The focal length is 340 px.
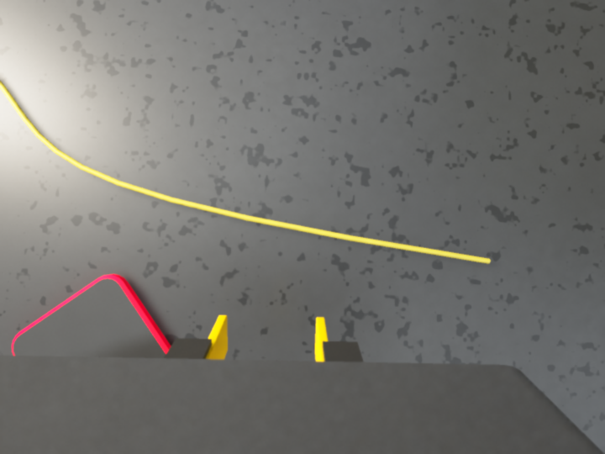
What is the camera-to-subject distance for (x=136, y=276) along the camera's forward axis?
21.3 cm

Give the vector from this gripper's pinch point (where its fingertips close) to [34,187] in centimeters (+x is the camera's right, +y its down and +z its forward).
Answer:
(-15.6, -7.5, 5.6)

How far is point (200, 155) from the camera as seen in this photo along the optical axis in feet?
0.720

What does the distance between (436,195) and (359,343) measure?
10.7cm

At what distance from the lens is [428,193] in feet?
0.725

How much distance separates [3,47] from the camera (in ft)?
0.726

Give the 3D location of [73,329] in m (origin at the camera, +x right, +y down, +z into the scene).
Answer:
(-0.136, 0.061, 0.202)

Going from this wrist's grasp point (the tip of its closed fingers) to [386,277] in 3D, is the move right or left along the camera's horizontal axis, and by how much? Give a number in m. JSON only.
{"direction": "right", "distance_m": 0.068}

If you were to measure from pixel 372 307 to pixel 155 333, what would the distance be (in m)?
0.134

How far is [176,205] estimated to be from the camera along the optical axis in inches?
8.54

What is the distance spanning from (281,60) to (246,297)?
156 millimetres

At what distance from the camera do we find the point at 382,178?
0.221m

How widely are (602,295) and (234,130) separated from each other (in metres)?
0.260

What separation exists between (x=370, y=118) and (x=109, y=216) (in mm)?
178

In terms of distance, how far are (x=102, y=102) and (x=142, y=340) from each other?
15.3 cm

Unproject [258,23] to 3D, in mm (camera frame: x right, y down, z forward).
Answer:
(-29, -135, 226)

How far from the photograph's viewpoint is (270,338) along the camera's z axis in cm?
21.3

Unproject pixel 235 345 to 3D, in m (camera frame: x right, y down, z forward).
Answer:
(-0.042, 0.073, 0.212)

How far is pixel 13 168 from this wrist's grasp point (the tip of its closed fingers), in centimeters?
19.8

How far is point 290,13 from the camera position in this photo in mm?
227

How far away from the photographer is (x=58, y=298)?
0.212 m
